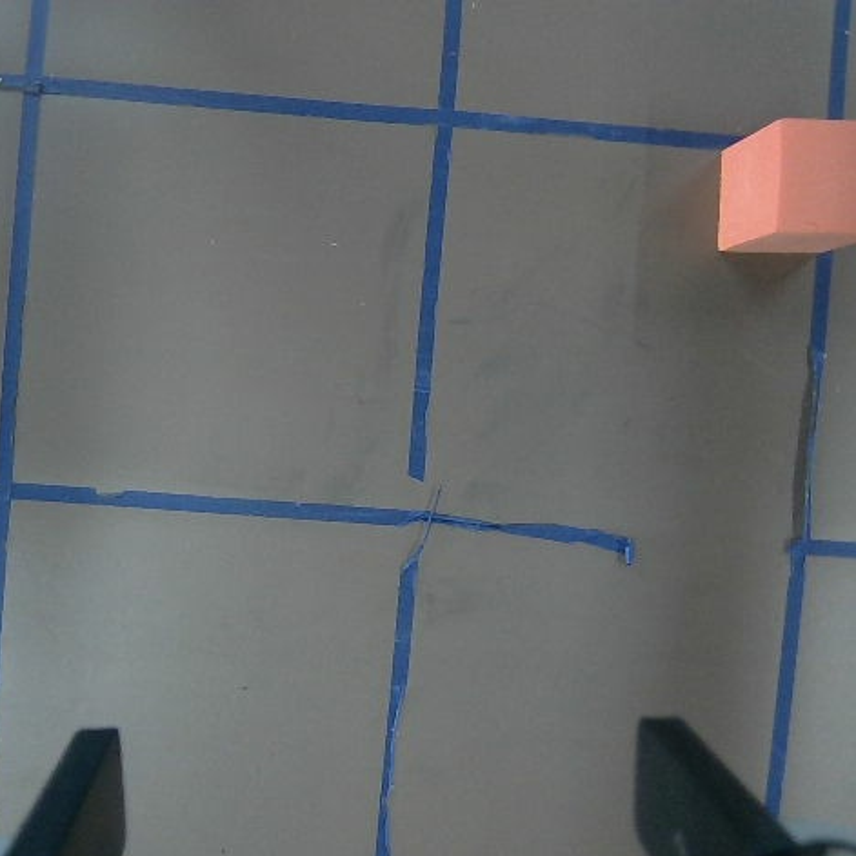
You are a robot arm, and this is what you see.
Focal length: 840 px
Q: Are my finger tips less than 0.2 meters off from the orange block at [802, 186]?
A: no
